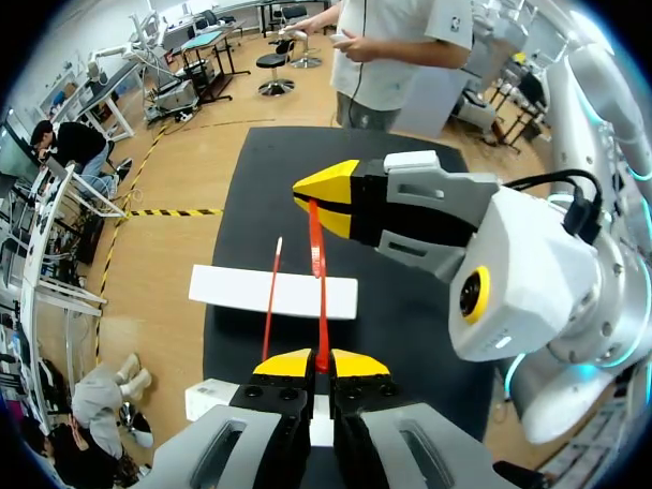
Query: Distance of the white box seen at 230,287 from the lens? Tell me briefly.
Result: Estimated at 33.5 cm.
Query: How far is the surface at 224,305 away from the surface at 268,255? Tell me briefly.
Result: approx 16.6 cm
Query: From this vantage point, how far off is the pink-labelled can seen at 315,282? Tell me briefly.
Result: There isn't a pink-labelled can in this view.
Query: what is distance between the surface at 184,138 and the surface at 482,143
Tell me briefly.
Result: Around 290.8 cm.
